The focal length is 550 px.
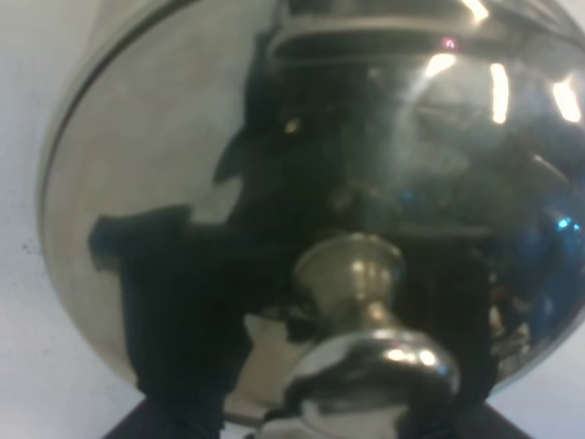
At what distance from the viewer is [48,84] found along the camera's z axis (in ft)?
0.53

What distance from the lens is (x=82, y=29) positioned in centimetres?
15.2

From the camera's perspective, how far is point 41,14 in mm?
153

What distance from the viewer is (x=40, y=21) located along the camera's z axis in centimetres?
15.3

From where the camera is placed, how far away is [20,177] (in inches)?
6.71

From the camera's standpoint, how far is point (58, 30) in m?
0.15

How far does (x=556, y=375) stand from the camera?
22.4cm

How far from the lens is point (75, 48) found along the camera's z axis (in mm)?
155
